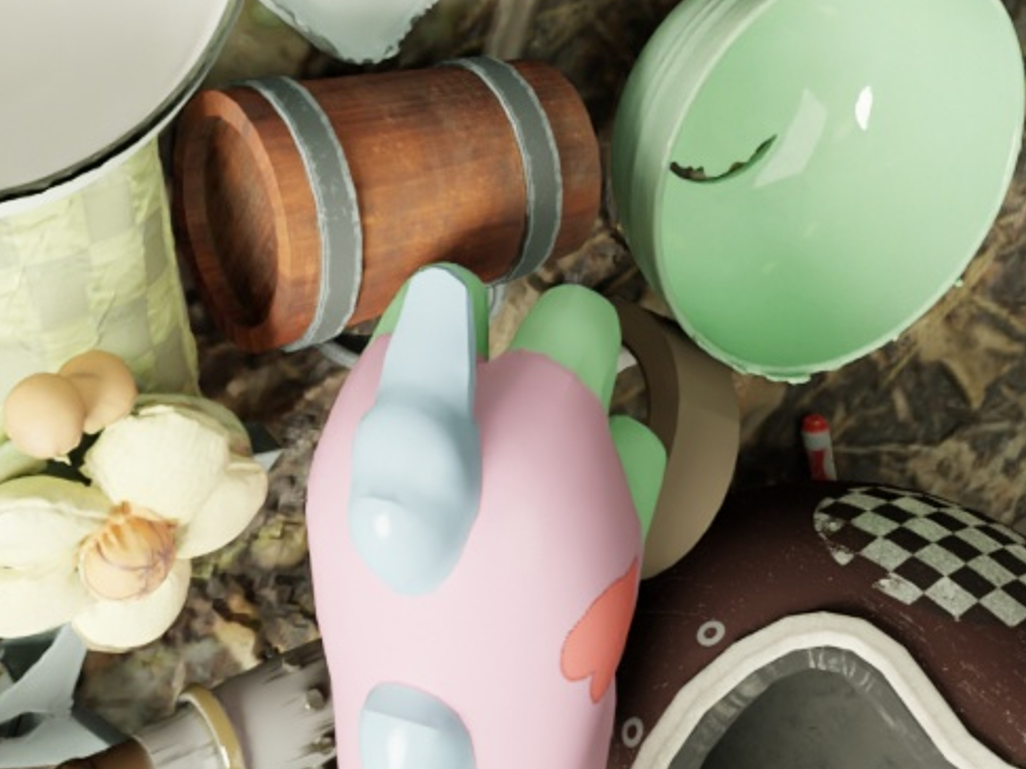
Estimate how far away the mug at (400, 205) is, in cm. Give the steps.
Opposite edges: (177, 226), (602, 164)
Actual span ≈ 13.4 cm
Span in pixels = sqrt((602 - 177)^2 + (226 - 164)^2) = 429 px
Focal length ≈ 1930 px
Depth = focal length * actual span / span in pixels = 1930 * 13.4 / 429 = 60.3 cm
